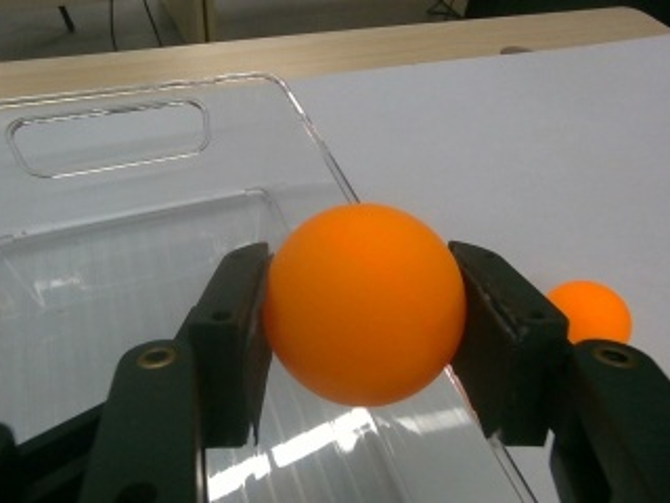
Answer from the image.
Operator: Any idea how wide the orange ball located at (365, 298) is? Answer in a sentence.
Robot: A gripper closing on the orange ball located at (365, 298) needs an opening of about 34mm.
